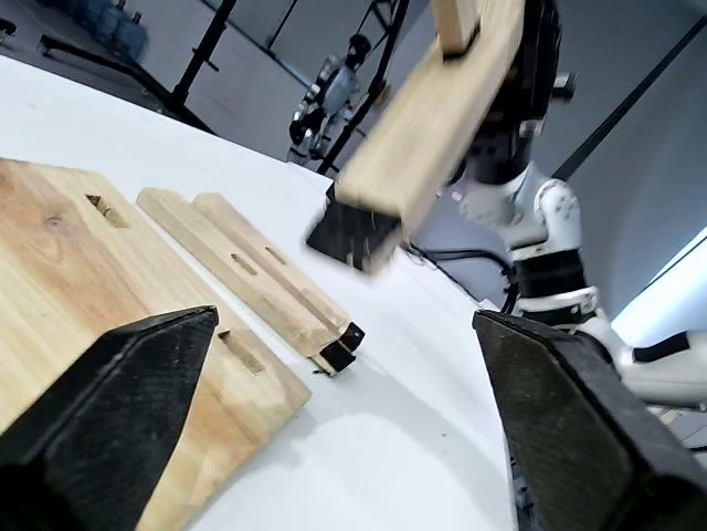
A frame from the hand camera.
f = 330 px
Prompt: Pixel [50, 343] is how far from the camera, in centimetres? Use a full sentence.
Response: Along the camera's viewing axis, pixel [50, 343] is 14.9 cm out.

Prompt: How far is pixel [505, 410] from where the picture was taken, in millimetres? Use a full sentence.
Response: The distance from the camera to pixel [505, 410] is 82 mm.

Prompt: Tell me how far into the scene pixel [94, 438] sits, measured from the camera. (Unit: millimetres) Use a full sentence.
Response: The depth of pixel [94, 438] is 53 mm.

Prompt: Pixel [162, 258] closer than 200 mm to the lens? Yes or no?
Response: No

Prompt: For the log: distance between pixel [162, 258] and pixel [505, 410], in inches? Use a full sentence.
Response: A string stretched from pixel [162, 258] to pixel [505, 410] would measure 9.5 in.

